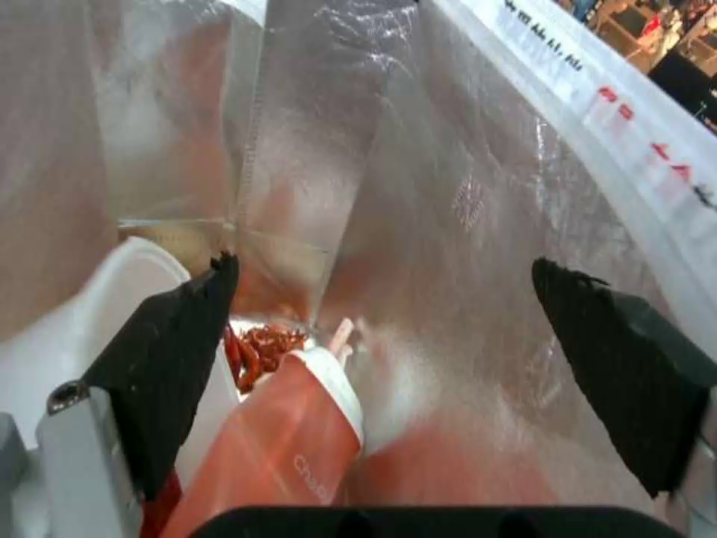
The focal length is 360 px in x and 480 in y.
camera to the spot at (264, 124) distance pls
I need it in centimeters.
28.0 cm

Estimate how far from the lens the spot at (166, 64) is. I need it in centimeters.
22.4 cm

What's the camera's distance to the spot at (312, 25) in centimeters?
24.8 cm

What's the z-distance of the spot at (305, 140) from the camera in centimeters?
30.0 cm

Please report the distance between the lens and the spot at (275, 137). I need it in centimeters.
29.0 cm

